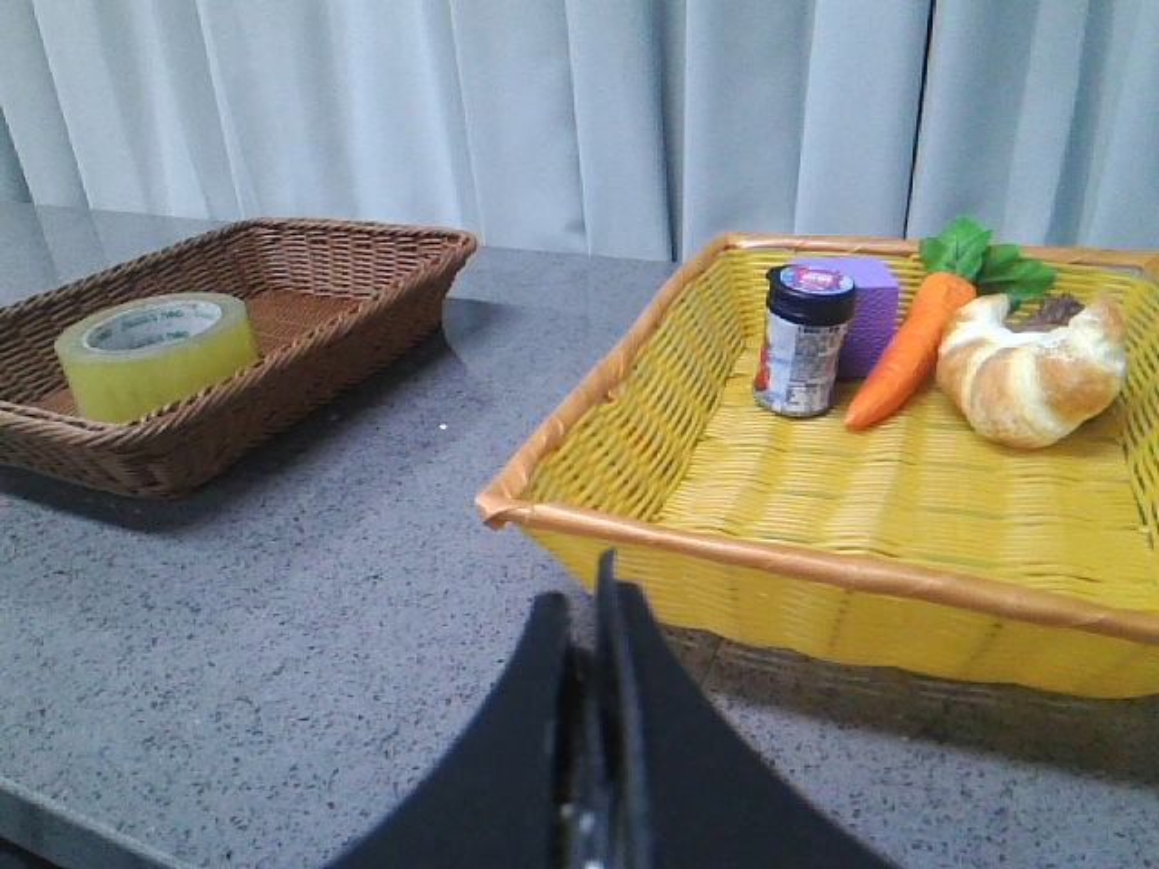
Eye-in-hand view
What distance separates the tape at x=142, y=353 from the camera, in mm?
511 mm.

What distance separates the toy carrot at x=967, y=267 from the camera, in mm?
569 mm.

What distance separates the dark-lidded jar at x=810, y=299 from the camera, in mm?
482 mm.

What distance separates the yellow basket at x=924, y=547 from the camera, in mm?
407 mm.

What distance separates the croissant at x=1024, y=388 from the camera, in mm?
455 mm.

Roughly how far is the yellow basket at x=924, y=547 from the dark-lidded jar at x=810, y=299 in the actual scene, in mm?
147 mm.

